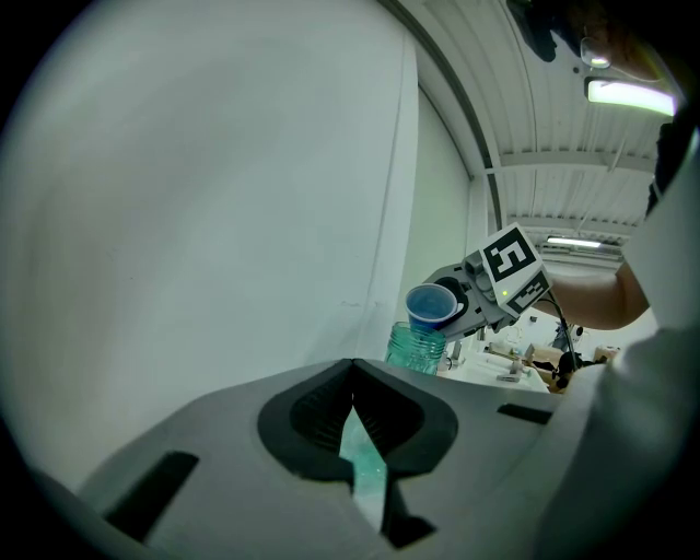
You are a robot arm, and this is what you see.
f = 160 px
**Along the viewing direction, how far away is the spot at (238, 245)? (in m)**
Maybe 0.152 m.

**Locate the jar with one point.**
(416, 349)

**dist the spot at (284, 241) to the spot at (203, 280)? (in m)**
Straight line: 0.097 m.

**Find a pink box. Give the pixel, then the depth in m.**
I can't answer that: there isn't a pink box in the photo.

